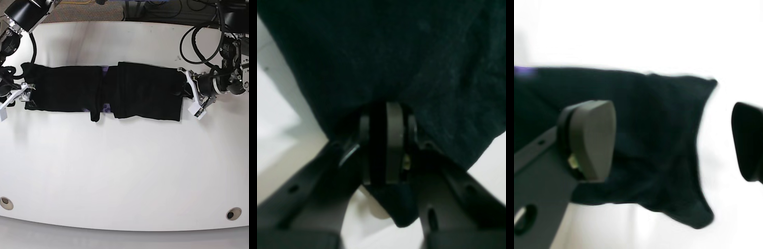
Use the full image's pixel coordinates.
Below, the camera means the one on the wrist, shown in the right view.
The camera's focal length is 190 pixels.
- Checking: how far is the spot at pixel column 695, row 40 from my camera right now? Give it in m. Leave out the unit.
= 0.20
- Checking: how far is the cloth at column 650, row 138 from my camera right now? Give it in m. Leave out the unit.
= 0.16
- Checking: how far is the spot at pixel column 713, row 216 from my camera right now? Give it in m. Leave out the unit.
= 0.19
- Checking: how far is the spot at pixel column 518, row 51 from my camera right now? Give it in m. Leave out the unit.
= 0.26
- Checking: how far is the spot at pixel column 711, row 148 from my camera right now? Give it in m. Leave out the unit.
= 0.19
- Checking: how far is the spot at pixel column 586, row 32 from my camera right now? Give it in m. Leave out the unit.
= 0.23
